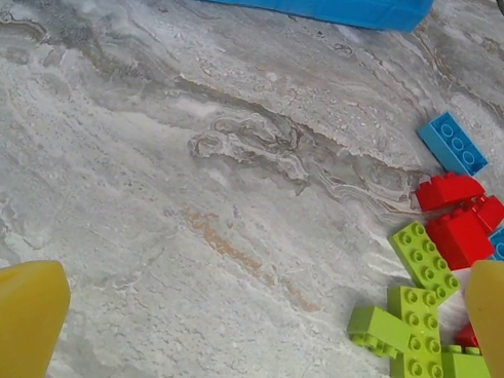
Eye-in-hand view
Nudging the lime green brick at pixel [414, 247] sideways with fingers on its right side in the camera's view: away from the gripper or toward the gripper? toward the gripper
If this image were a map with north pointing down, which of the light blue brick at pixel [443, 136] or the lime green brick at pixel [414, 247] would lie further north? the lime green brick
